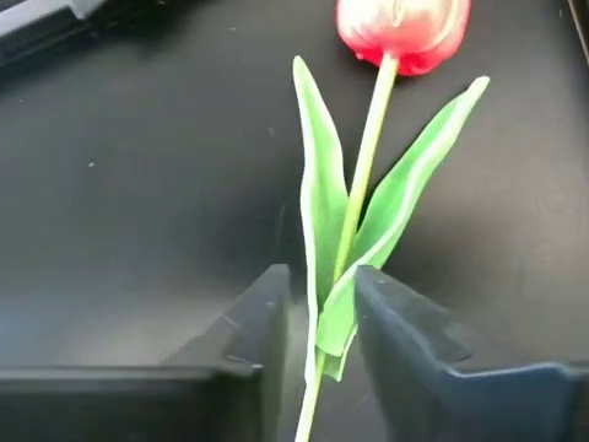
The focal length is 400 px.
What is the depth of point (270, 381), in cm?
7.1
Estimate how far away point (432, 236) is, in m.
0.134
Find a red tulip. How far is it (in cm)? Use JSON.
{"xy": [410, 30], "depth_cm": 10.4}
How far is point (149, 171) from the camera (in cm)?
14.2
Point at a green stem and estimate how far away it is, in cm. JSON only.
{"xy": [388, 68], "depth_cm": 11.2}
